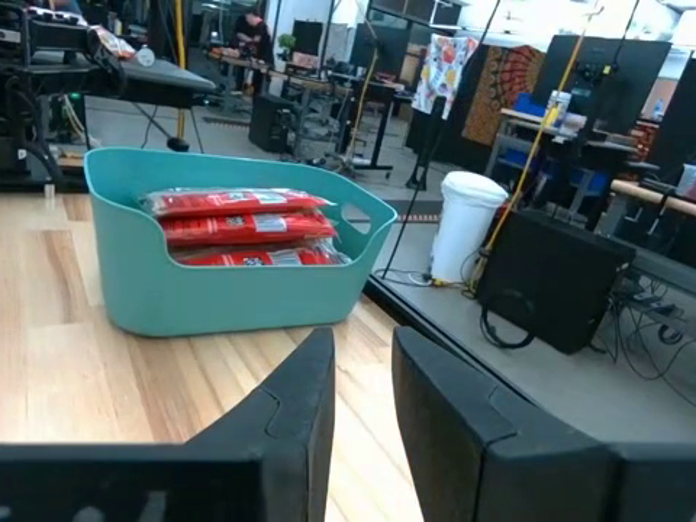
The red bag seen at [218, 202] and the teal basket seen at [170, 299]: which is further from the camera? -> The red bag
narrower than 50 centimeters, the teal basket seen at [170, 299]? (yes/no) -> Yes
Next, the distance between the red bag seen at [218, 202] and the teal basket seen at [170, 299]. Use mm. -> 108 millimeters
